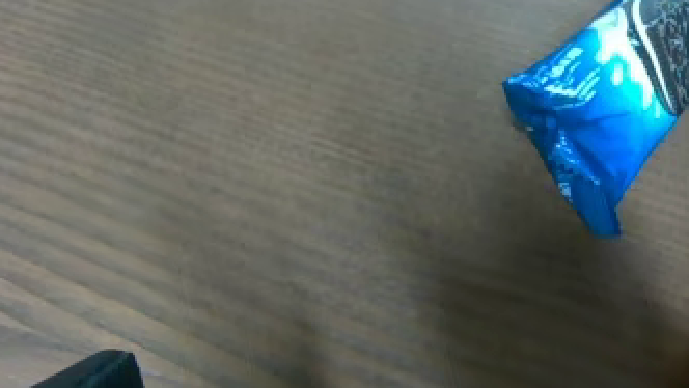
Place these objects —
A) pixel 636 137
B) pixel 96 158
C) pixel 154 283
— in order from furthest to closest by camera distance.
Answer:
pixel 96 158 → pixel 154 283 → pixel 636 137

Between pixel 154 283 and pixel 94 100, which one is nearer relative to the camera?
pixel 154 283

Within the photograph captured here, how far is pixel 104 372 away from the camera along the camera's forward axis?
9.3 cm

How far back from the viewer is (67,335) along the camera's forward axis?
0.194 metres

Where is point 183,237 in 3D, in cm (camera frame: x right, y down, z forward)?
(-4.5, 1.2, 20.6)

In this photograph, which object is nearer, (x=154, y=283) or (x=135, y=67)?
(x=154, y=283)

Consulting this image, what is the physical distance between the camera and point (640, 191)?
206 millimetres

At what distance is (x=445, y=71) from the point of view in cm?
23.2

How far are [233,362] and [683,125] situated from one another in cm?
16.3

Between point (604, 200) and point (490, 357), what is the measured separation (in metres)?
0.056

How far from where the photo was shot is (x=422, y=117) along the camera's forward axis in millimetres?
223

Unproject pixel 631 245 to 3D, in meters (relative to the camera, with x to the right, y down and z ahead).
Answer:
(0.088, 0.016, 0.198)

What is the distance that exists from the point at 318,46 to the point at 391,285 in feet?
0.302

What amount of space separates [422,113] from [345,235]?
5.1 cm

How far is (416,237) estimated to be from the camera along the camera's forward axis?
202 millimetres

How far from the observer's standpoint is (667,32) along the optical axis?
0.594ft

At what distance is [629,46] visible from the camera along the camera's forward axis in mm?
179
